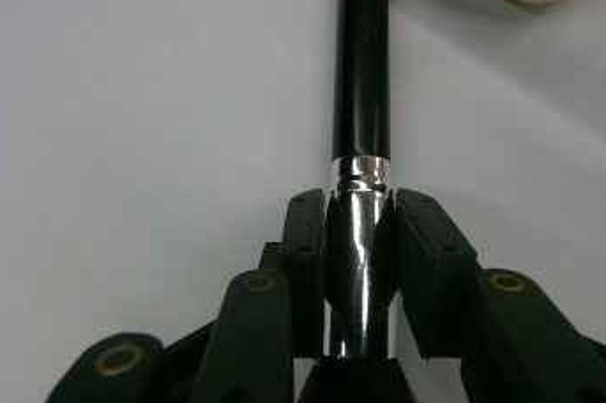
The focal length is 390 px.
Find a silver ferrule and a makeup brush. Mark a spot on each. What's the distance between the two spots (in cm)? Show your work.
Silver ferrule: at (361, 260), depth ≈ 8.0 cm
Makeup brush: at (356, 379), depth ≈ 7.1 cm
Difference in the image plane ≈ 2.1 cm
Depth difference = 8.0 - 7.1 = 0.9 cm
Total distance = sqrt(difference in the image plane^2 + depth difference^2) = sqrt(2.1^2 + 0.9^2) = 2.3 cm
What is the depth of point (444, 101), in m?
0.123
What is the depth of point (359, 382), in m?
0.071
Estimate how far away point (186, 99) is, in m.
0.126
